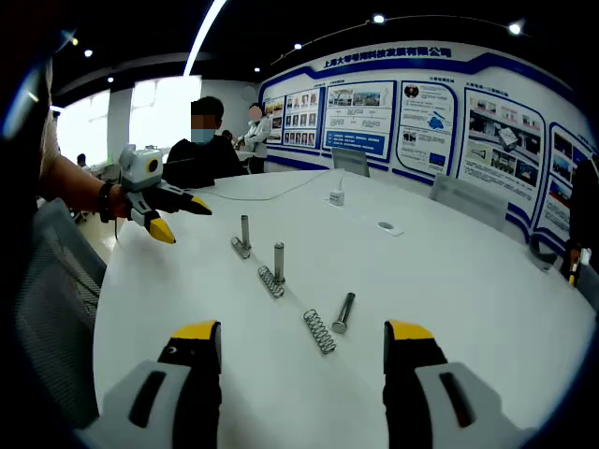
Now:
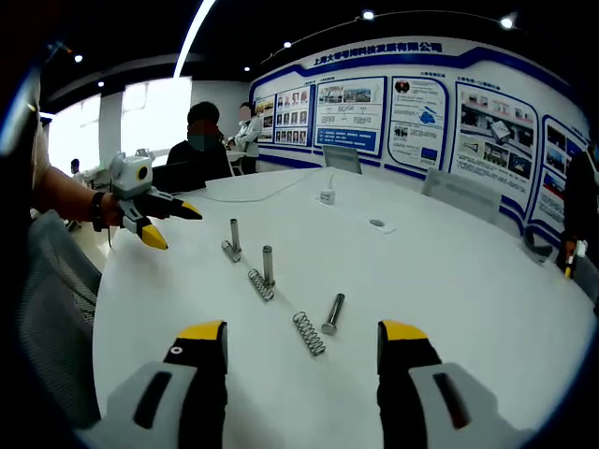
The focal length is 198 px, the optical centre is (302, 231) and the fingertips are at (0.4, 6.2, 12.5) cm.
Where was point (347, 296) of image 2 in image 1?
[357, 295]
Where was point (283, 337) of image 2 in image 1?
[291, 334]
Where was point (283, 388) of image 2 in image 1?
[290, 386]
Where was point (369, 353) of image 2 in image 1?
[375, 352]
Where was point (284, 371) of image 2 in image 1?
[293, 369]
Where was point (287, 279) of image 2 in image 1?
[296, 276]
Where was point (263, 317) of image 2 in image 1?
[272, 314]
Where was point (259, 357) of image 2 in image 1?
[267, 355]
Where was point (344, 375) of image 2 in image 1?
[352, 374]
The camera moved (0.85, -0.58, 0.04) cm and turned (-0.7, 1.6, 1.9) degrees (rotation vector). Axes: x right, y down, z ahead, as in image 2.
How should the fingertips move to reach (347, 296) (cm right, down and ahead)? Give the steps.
Same point in image 1: (357, 295)
Lens distortion: small
Corrected for the turn = (357, 295) rotated by (0.7, -1.6, -1.9) degrees = (353, 290)
Disparity in x = 353 - 347 = 6 px, too small to triangulate
Depth by eye: about 24.2 cm
Right of the camera: about 5.7 cm
Down from the camera: about 8.4 cm
Offset = (right, down, depth) - fingertips = (5.7, 8.4, 24.2) - (0.4, 6.2, 12.5) = (5.3, 2.2, 11.7) cm
Between the fingers? no
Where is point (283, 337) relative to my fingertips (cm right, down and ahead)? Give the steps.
Same point in image 1: (291, 334)
Lens distortion: too large to triangulate
Depth by eye: about 18.4 cm
Right of the camera: about -2.0 cm
Down from the camera: about 10.9 cm
Offset = (right, down, depth) - fingertips = (-2.0, 10.9, 18.4) - (0.4, 6.2, 12.5) = (-2.4, 4.7, 5.9) cm
Between the fingers? no
